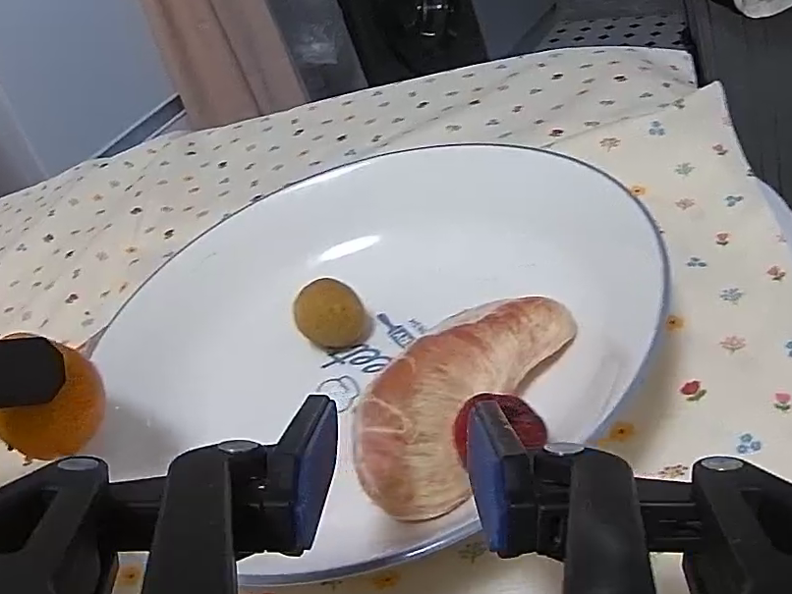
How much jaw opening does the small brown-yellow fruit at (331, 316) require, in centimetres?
About 2.9 cm.
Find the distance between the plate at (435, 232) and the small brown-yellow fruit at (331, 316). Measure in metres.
About 0.061 m.
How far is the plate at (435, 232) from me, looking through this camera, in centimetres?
About 30.0 cm.
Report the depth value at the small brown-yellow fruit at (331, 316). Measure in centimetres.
About 26.5 cm.
